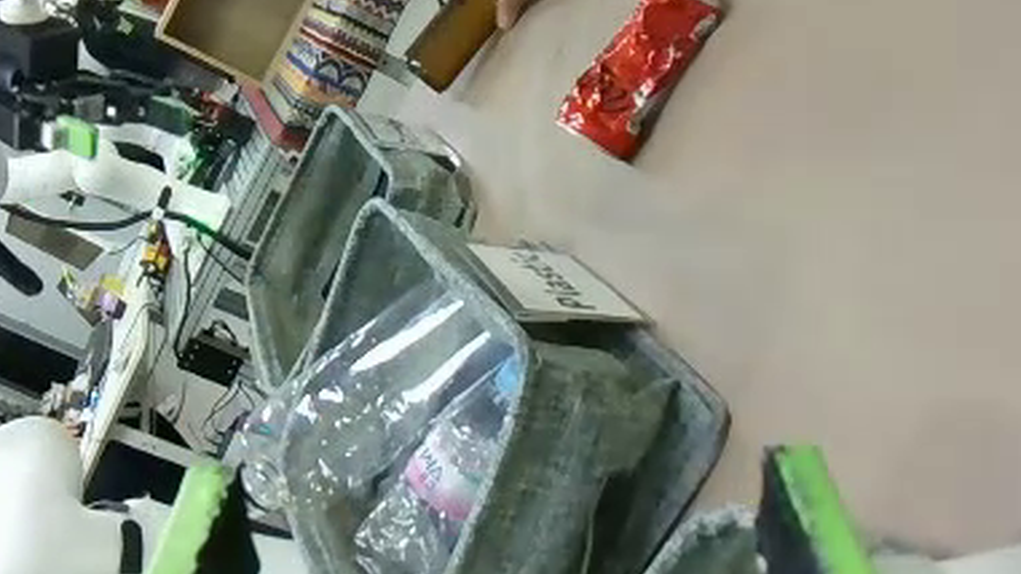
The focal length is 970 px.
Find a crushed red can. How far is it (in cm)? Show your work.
Location: (612, 103)
Edge pixels: (613, 42), (676, 82)
Span in the image = sqrt((676 - 613)**2 + (82 - 42)**2) = 75 px
True span ~ 4.8 cm
Depth = focal length * true span / span in the image = 970 * 4.8 / 75 = 62.1 cm
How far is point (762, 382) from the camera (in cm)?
43.4
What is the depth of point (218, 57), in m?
2.66
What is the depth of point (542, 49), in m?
0.81
